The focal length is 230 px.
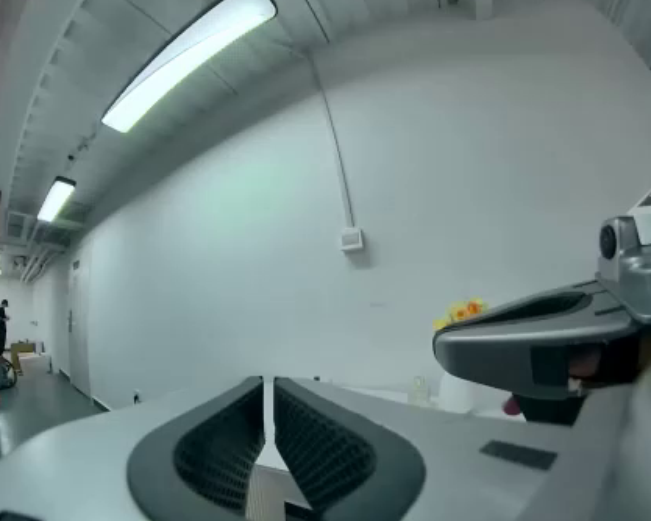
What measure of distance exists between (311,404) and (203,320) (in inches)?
52.69

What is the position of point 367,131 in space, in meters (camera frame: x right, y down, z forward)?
(0.213, -0.593, 1.044)

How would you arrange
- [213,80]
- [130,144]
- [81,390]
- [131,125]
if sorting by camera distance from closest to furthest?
[131,125] < [213,80] < [130,144] < [81,390]

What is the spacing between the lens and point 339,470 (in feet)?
0.194

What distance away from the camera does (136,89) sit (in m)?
0.820

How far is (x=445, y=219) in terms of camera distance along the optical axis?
892mm

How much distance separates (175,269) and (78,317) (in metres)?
2.282

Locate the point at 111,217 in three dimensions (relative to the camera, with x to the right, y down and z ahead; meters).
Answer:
(-2.234, -0.483, 1.846)

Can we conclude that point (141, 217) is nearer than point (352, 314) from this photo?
No

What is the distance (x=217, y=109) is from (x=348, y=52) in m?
0.993

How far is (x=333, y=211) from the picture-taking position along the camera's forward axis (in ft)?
3.418

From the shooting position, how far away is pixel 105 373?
1550mm

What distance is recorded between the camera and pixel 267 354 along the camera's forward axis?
1.036 m

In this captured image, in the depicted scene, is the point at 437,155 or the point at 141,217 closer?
the point at 437,155

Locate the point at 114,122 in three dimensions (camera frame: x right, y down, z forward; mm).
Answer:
(-1209, -864, 939)

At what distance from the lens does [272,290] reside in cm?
108.0

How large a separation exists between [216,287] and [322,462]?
128.3 cm

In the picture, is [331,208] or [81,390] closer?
[331,208]

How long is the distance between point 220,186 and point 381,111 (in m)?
0.978

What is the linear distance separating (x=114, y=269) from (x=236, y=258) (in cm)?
157.2

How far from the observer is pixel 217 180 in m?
1.320

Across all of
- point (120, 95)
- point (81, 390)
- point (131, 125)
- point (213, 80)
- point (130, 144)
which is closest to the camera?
point (120, 95)

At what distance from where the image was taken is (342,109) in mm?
1104
